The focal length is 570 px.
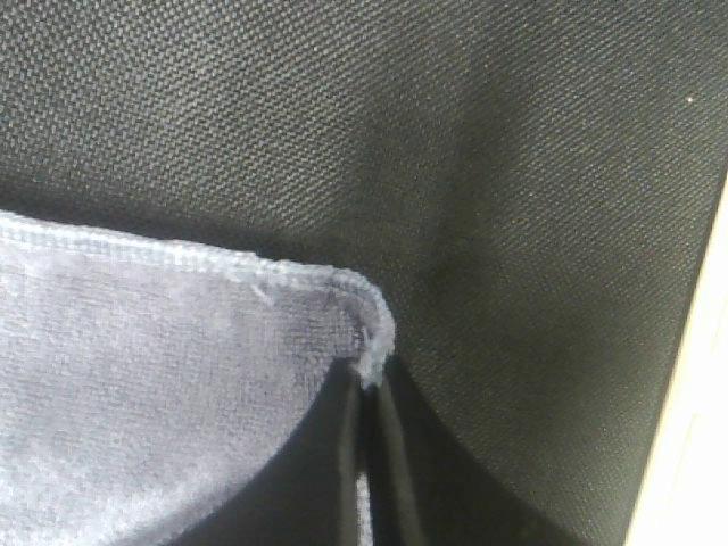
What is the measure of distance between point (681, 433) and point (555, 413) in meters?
0.044

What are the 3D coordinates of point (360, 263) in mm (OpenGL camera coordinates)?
(-1, -2, -144)

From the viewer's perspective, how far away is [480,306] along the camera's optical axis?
0.505 feet

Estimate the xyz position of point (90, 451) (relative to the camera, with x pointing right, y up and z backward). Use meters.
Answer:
(-0.061, -0.044, -0.129)

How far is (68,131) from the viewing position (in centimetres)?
12.4

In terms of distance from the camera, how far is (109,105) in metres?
0.125

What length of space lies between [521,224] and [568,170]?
19mm

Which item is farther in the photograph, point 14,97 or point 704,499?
point 704,499

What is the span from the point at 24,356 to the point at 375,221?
3.32 inches

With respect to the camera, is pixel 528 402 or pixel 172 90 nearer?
pixel 172 90

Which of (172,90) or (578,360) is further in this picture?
(578,360)

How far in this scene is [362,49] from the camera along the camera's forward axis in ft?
0.446

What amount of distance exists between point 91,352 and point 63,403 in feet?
0.043

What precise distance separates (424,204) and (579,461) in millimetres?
92

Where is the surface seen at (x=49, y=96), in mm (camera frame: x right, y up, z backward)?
(-67, 33, -122)

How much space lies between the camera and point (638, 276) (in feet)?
0.539

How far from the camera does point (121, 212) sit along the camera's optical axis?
129 mm

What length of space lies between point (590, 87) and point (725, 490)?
135 mm

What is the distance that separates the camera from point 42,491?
0.420ft

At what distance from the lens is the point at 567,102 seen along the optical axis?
15.1 centimetres

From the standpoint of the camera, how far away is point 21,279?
12.4cm
